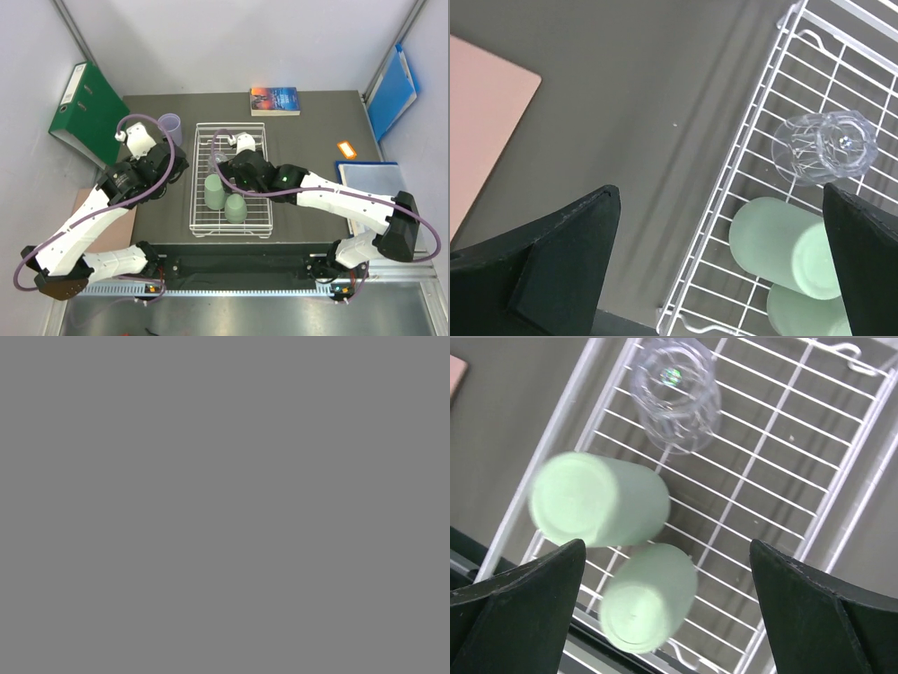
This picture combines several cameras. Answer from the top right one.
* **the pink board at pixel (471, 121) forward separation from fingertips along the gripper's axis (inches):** 6.9
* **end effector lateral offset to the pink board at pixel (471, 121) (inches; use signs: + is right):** -10.4
